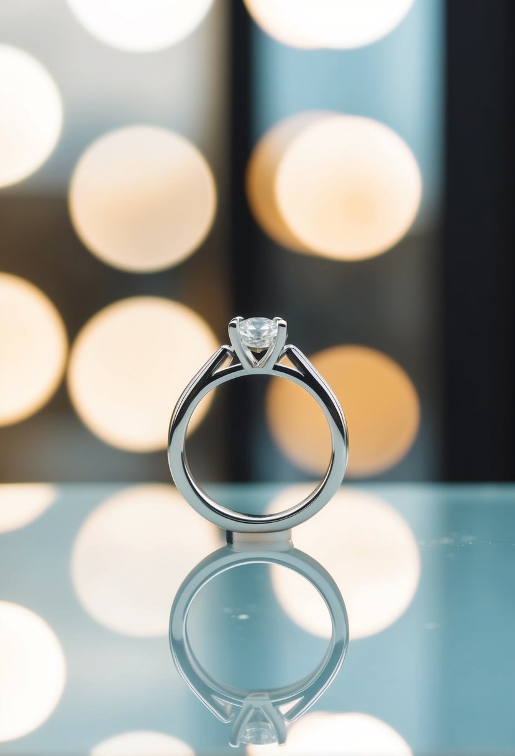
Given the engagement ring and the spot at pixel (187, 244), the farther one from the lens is the spot at pixel (187, 244).
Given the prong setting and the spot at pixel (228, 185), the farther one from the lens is the spot at pixel (228, 185).
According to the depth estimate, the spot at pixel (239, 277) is 185 millimeters from the camera.
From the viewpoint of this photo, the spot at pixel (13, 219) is 184 millimeters away.
